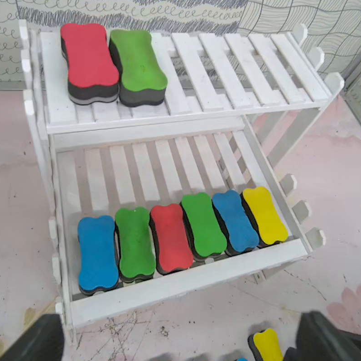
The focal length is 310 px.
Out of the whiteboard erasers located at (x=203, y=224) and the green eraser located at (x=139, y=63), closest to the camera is the green eraser.
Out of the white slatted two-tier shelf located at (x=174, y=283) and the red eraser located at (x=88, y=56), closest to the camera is the red eraser.
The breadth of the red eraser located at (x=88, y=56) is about 3.4 centimeters.
